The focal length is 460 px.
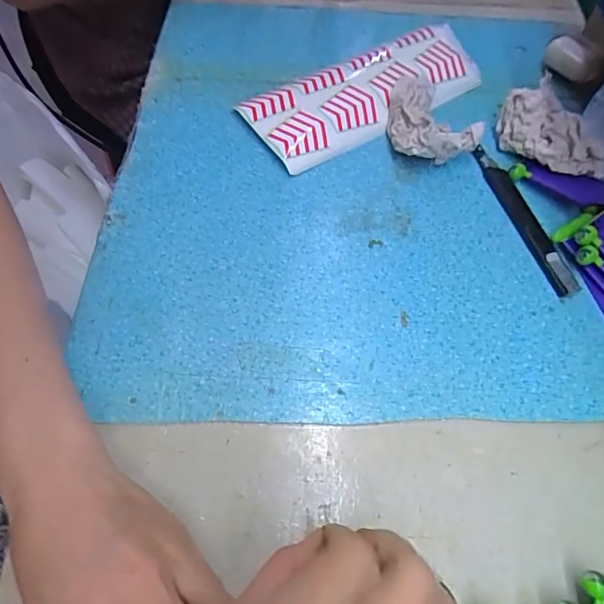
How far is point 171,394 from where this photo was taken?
293 millimetres

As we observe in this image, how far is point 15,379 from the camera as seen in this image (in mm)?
246

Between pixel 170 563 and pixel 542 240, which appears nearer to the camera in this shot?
pixel 170 563

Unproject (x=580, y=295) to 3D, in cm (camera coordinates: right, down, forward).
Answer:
(20.1, -0.4, 33.3)

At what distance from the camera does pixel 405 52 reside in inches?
16.66

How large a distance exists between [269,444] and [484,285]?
19.2 cm

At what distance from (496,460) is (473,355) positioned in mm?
69

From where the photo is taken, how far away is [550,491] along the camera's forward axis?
0.274 m

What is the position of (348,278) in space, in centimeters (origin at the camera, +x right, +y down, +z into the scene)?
(3.4, -1.8, 33.8)

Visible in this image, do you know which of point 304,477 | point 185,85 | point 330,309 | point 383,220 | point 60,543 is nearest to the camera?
point 60,543

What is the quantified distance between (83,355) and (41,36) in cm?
46.0

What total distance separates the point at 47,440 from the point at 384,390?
0.642ft

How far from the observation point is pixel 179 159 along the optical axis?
1.253ft

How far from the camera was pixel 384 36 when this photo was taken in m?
0.474

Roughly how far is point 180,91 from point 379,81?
0.179m

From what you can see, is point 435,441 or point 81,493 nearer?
point 81,493

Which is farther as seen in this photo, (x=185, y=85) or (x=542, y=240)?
(x=185, y=85)

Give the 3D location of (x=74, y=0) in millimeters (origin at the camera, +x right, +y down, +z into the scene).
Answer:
(-261, -346, 529)

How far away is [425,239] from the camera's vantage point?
354 millimetres

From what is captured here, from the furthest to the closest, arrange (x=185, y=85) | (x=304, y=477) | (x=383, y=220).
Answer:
(x=185, y=85)
(x=383, y=220)
(x=304, y=477)

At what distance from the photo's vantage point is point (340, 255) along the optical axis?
345 mm

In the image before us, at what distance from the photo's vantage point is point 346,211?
0.365 metres

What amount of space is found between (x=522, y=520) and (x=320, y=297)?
0.185 m
